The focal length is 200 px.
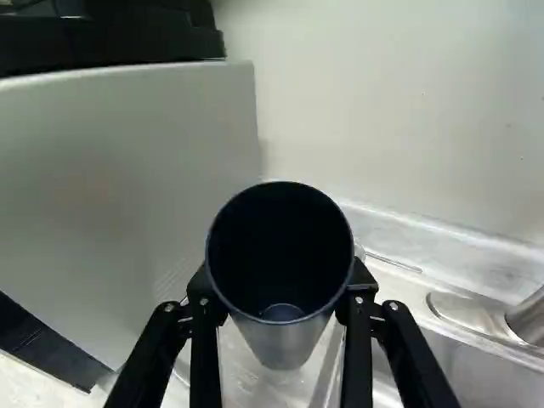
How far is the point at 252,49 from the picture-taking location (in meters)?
0.359

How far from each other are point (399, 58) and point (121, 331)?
0.495m

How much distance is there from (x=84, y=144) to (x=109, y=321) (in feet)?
0.592

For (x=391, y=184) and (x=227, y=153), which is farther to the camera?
(x=391, y=184)

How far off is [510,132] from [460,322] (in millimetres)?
286

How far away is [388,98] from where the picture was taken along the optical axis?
0.310 meters

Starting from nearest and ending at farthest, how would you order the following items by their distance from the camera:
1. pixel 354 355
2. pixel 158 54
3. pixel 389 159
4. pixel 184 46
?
pixel 354 355, pixel 158 54, pixel 184 46, pixel 389 159

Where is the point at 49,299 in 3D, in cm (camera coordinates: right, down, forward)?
(-18.6, 7.1, 15.9)

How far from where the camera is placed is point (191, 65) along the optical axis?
217 mm

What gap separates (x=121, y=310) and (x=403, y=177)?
0.450m

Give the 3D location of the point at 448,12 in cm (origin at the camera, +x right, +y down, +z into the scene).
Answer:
(20.5, -24.3, 23.4)

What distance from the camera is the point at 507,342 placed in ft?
0.922

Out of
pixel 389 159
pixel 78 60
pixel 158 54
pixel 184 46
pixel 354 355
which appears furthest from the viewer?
pixel 389 159

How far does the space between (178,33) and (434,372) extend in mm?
351

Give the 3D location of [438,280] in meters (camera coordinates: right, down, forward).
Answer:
(0.296, 0.127, 0.376)

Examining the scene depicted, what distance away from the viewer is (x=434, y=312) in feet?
1.068

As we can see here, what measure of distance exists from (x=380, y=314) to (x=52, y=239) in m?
0.238

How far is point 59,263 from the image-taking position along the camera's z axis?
0.160 meters

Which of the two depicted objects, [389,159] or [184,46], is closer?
[184,46]

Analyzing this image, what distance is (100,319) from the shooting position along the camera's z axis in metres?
0.203

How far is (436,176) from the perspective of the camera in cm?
33.6

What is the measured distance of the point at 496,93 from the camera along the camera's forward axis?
25.2 cm

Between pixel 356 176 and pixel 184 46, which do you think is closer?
pixel 184 46
